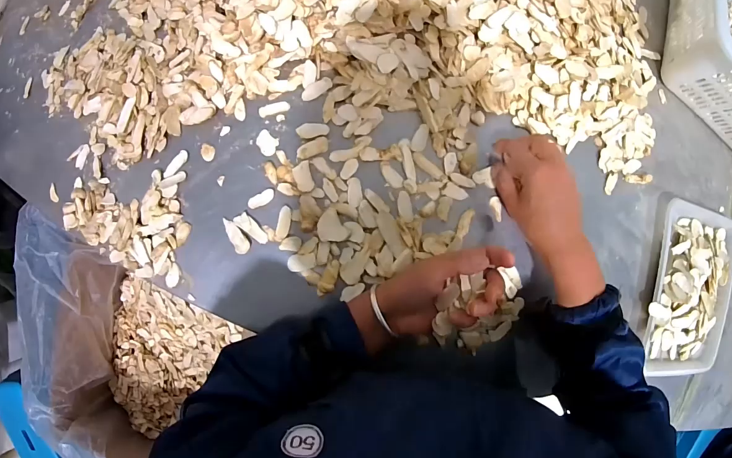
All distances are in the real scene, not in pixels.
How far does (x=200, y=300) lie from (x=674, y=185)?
2.264 ft

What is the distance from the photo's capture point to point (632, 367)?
0.996 feet

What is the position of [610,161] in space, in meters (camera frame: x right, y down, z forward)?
(0.331, -0.089, 0.434)

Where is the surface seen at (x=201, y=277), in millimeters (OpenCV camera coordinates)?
(-201, 61, 430)

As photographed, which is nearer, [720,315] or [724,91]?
[724,91]

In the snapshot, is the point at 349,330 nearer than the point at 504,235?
Yes

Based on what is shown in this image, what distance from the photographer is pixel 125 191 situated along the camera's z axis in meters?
0.429

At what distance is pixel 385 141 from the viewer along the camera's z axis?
43.4 centimetres

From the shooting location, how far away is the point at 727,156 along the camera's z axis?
0.448 metres

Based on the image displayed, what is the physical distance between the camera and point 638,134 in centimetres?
43.2

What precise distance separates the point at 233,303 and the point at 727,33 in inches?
27.34

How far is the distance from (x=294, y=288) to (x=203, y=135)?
0.719 feet

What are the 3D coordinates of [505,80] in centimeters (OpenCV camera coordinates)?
(16.6, -17.9, 41.2)

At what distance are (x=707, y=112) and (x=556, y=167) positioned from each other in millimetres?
402

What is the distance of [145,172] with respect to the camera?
42.7 cm

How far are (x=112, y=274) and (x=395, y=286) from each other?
25.98 inches

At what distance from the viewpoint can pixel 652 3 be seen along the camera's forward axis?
1.487ft

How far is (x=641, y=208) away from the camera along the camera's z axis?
0.439 m

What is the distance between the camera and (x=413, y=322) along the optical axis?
37.0 centimetres

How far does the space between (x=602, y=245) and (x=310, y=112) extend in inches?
16.47

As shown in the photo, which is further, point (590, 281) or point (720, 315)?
point (720, 315)
